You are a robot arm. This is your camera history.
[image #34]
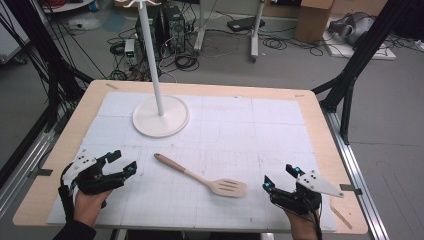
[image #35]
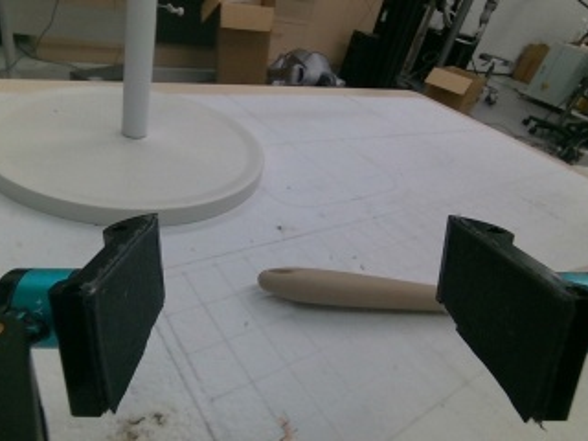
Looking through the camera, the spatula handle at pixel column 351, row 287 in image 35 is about 219 mm away.
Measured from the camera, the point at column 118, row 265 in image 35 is 74 mm away.
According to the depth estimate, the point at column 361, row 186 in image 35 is 359 mm from the camera.
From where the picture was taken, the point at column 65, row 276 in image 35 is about 73 mm away.
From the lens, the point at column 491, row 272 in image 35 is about 88 mm away.
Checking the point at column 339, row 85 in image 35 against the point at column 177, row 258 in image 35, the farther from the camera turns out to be the point at column 339, row 85 in image 35.
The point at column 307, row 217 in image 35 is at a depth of 294 mm.
